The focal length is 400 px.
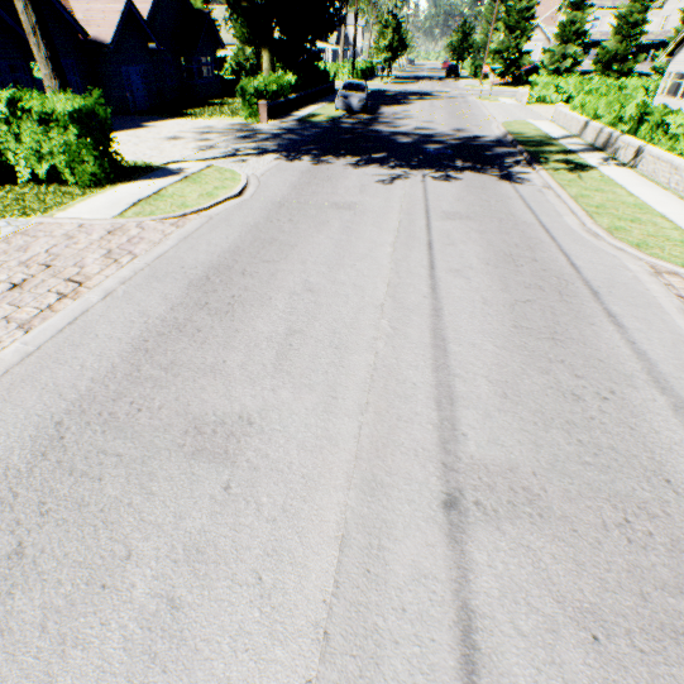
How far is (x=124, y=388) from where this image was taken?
4641 millimetres

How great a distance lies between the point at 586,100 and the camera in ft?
69.6

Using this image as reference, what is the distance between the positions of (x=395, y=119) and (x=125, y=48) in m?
15.9

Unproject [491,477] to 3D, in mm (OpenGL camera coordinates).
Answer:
(1425, -1302, -3938)

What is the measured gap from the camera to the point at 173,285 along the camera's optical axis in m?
6.71

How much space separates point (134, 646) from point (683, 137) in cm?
1925

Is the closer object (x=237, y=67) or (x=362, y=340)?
(x=362, y=340)

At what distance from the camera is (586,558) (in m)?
3.34

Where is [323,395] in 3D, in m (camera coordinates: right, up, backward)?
(-0.23, -0.63, -4.75)

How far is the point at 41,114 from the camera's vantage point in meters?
9.75

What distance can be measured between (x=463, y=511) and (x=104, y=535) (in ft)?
10.1

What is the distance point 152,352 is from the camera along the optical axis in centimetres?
523

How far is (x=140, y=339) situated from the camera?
5435 millimetres

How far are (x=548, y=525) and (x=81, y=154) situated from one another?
507 inches

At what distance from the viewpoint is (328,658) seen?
105 inches

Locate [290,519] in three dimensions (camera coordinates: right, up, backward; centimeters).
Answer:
(-45, -153, -346)

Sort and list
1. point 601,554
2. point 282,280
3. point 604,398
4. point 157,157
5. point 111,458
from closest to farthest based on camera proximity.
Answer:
point 601,554
point 111,458
point 604,398
point 282,280
point 157,157

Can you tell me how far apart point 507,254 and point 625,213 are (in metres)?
4.70

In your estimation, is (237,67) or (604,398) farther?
(237,67)

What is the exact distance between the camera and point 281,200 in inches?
427

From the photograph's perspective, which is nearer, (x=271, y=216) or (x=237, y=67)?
(x=271, y=216)

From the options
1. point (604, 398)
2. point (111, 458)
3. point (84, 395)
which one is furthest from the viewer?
point (604, 398)

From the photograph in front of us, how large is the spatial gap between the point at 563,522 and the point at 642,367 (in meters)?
3.02
